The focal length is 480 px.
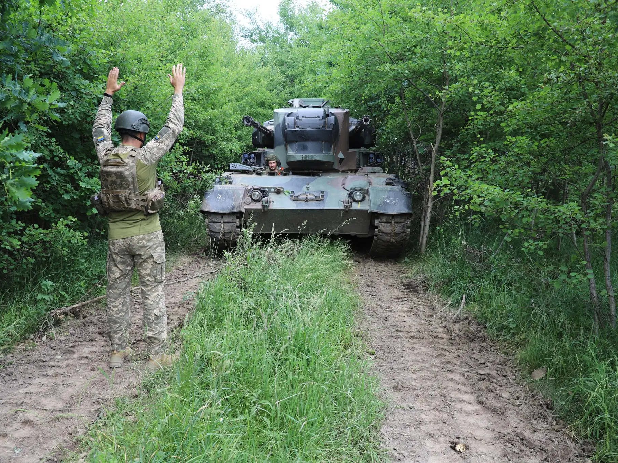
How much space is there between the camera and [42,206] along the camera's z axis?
15.2 ft

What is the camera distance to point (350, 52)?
24.1 feet

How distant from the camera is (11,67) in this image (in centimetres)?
398

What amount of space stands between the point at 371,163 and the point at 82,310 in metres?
6.09

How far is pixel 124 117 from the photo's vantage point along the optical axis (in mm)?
3652

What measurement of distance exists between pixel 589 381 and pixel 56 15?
516 cm

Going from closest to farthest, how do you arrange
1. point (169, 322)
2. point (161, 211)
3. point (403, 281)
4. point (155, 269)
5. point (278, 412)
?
point (278, 412)
point (155, 269)
point (169, 322)
point (403, 281)
point (161, 211)

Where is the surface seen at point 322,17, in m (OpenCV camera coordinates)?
(0.53, -8.48, 19.18)

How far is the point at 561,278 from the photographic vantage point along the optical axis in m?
3.76

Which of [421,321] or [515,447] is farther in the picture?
[421,321]

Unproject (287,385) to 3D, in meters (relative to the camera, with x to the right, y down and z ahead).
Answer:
(-0.13, 0.94, 2.96)

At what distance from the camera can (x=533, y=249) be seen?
3.96 meters

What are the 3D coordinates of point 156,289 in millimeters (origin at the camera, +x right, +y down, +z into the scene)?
(-1211, 464, 3829)

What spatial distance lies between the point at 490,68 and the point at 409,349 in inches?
142

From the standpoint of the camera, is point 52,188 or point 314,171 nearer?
point 52,188

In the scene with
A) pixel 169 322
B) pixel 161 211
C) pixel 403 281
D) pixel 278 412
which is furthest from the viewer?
pixel 161 211

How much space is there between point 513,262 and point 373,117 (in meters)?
6.52

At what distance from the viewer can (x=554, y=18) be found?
3755mm

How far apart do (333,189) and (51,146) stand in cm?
403

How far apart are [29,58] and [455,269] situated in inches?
200

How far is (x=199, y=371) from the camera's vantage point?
3167 mm

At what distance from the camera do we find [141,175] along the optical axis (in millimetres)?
3728
